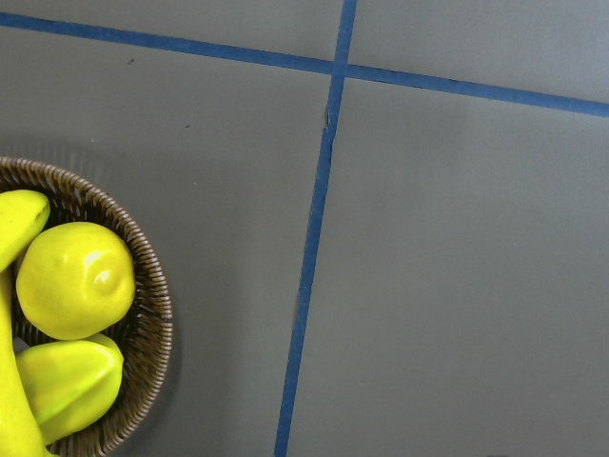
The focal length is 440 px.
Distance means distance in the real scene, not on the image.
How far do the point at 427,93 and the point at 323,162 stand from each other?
0.097 meters

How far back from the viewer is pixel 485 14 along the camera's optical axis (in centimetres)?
33.7

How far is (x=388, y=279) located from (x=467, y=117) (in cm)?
14.1

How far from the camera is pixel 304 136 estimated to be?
344 millimetres

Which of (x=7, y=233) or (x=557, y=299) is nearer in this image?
(x=7, y=233)

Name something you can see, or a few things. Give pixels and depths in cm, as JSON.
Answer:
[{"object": "round yellow fruit", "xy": [74, 280], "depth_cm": 27.5}]

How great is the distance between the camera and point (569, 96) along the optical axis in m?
0.342

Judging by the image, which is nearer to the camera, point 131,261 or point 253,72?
point 131,261

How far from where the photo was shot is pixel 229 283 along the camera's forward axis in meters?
0.353

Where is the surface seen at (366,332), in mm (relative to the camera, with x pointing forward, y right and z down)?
(357, 50, 86)

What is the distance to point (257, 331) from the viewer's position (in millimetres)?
356

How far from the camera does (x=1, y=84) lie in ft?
1.116

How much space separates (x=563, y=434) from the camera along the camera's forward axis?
14.35 inches

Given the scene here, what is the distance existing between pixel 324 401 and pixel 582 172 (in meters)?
0.276

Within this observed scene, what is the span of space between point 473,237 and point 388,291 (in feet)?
0.263

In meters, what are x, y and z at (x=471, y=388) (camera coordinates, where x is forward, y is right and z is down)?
(0.361, 0.136, 0.133)

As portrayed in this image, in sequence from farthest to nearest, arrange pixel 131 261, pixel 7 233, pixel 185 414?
1. pixel 185 414
2. pixel 131 261
3. pixel 7 233

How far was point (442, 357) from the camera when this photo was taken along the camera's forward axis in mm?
359
